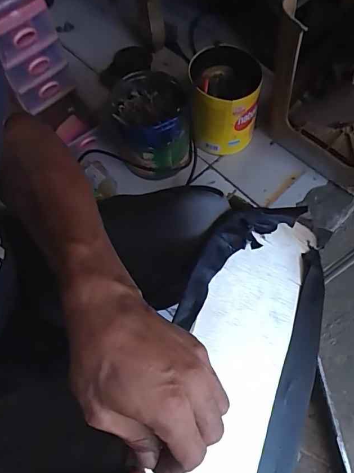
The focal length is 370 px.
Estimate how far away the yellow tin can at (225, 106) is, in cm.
78.9
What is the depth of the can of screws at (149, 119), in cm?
77.1
